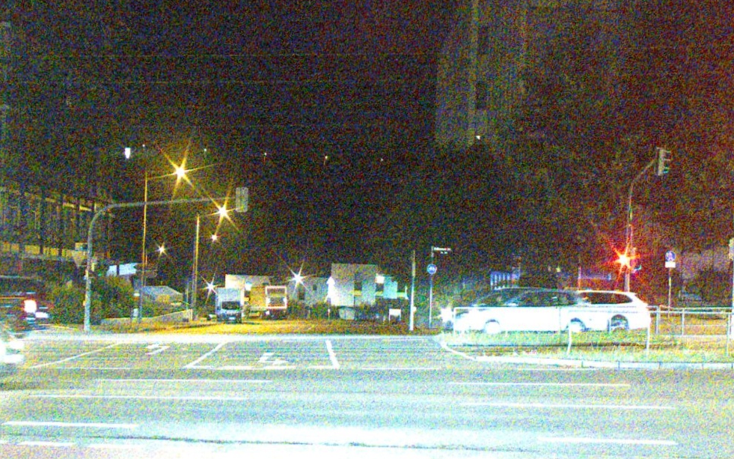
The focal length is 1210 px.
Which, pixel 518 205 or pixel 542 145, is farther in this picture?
pixel 518 205

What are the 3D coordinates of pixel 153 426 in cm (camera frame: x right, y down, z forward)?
(-241, 212, 1366)

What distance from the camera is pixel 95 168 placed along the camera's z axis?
74843 mm

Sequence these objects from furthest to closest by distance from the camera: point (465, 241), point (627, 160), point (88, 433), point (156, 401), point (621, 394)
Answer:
point (465, 241) → point (627, 160) → point (621, 394) → point (156, 401) → point (88, 433)

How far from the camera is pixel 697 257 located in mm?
62015

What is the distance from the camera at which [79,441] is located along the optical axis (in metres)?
12.2

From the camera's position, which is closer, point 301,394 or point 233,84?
point 301,394

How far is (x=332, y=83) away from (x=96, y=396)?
1563cm

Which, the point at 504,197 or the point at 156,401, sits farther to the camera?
the point at 504,197

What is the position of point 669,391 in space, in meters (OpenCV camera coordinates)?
(4.74, 2.41, 18.71)

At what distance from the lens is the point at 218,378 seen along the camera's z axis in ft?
68.6

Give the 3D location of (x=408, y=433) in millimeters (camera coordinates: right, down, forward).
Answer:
(459, 2172, 13405)

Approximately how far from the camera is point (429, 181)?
59292 mm

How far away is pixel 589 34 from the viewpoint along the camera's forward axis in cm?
5333

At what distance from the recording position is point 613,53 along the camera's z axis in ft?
174

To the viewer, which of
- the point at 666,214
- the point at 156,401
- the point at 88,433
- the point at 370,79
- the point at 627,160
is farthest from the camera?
the point at 666,214

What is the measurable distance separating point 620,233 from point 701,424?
3889 cm

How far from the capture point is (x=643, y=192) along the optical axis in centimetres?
5192

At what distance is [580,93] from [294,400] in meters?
37.4

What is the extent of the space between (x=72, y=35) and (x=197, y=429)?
190ft

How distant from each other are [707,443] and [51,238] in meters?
58.5

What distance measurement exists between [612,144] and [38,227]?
103 feet

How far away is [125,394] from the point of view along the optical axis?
17.9 m
